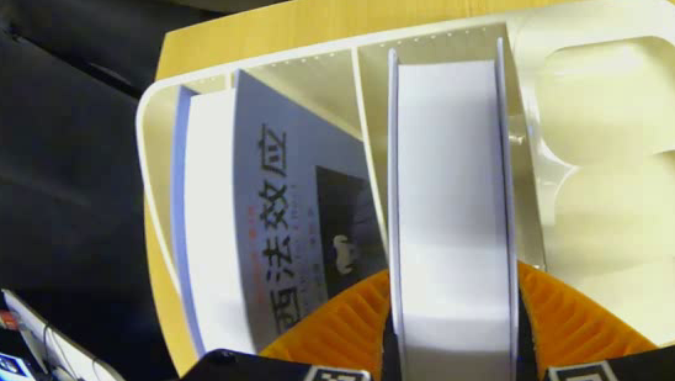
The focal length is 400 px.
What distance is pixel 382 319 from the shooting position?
118mm

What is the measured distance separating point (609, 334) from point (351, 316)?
3.04 inches

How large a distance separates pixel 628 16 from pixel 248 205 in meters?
0.198

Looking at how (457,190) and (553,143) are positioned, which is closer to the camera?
(457,190)

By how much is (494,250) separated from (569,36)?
126 mm

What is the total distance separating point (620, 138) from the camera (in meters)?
0.154

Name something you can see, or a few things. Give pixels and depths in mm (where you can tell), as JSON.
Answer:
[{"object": "white book", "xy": [452, 172], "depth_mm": 118}, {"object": "grey-covered book", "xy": [281, 194]}, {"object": "white bookshelf", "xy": [615, 21], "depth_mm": 134}]

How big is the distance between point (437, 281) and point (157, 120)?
20.9 centimetres

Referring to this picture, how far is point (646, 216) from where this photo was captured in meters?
0.160

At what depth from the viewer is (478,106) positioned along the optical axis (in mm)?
116

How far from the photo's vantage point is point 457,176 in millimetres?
117

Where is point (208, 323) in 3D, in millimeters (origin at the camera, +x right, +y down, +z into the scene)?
(-53, 60, 138)

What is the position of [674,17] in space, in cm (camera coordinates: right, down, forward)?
(16.3, -9.1, 12.0)

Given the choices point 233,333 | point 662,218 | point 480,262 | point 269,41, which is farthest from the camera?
point 269,41

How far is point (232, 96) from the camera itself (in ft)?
0.449

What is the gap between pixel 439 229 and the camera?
11.8cm

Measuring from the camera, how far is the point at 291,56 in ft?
0.642

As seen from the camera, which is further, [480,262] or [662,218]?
[662,218]
